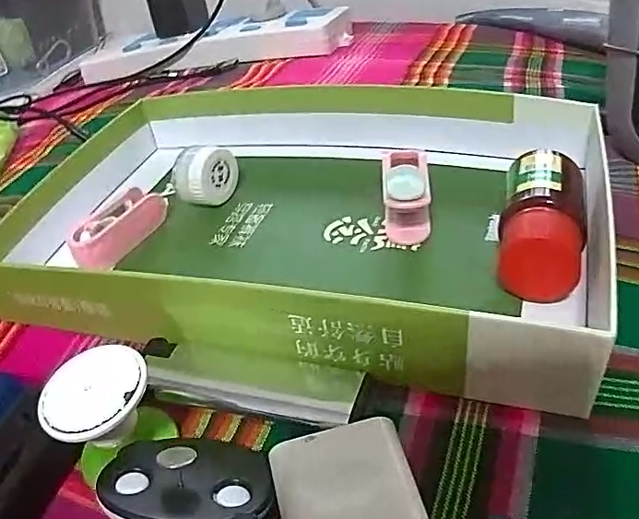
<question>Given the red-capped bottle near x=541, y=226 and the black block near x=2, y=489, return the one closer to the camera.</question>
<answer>black block</answer>
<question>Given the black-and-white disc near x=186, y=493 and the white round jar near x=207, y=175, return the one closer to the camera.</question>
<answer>black-and-white disc</answer>
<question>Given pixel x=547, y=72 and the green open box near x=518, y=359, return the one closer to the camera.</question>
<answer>green open box near x=518, y=359</answer>
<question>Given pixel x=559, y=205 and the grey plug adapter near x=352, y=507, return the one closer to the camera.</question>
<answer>grey plug adapter near x=352, y=507</answer>
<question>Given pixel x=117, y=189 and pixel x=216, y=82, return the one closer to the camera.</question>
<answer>pixel x=117, y=189</answer>
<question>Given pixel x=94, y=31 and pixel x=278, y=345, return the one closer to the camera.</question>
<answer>pixel x=278, y=345</answer>
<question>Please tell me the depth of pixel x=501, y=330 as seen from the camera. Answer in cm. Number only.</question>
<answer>13.4</answer>
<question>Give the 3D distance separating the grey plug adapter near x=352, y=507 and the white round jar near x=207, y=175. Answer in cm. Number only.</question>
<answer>16.8</answer>
